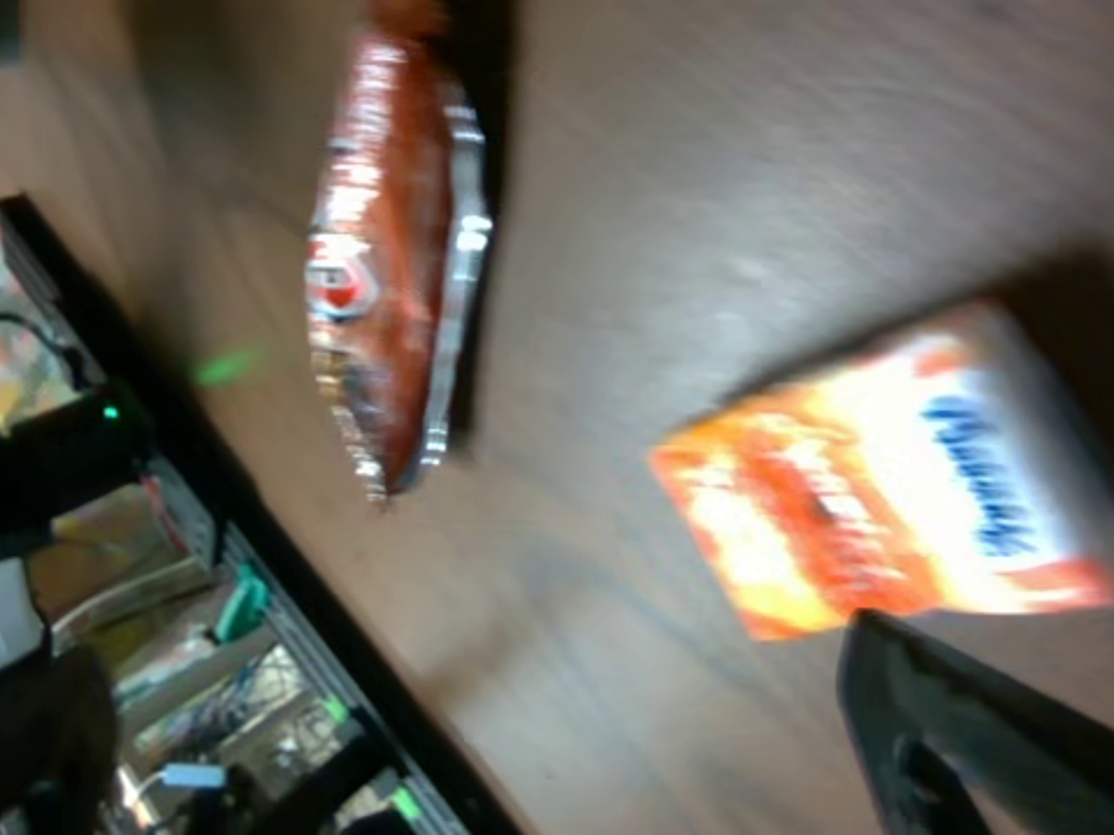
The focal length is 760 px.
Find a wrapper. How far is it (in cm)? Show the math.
Position in the image: (400, 235)
Edges: (311, 231), (479, 266)
Size in the image = √((479 − 311)² + (266 − 231)²) = 172 px
Actual size ≈ 5.2 cm
Depth = focal length × actual size ÷ size in the image = 760 × 5.2 ÷ 172 = 23.0 cm
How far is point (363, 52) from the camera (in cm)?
18.4
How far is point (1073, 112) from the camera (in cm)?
12.1
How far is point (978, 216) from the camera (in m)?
0.136
